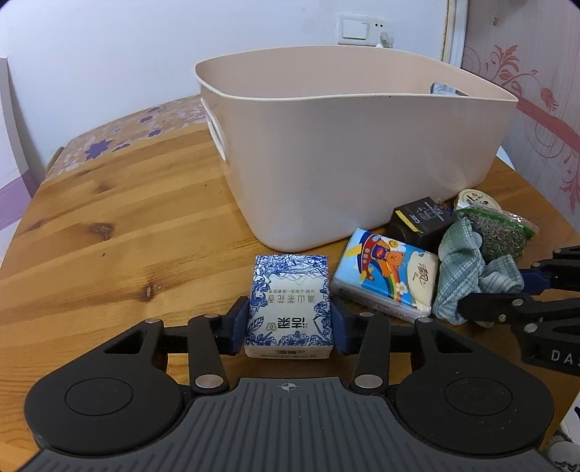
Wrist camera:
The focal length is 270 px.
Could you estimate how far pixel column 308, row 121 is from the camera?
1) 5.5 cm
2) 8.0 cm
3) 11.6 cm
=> 3)
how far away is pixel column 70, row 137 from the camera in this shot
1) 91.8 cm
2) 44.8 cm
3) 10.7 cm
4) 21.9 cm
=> 2)
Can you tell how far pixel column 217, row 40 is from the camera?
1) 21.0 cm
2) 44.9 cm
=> 2)
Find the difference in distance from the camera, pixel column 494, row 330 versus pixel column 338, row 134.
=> 2.2 cm.
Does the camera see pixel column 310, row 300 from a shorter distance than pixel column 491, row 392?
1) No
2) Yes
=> 1)
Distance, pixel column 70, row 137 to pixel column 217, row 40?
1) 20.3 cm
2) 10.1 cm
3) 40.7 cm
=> 3)
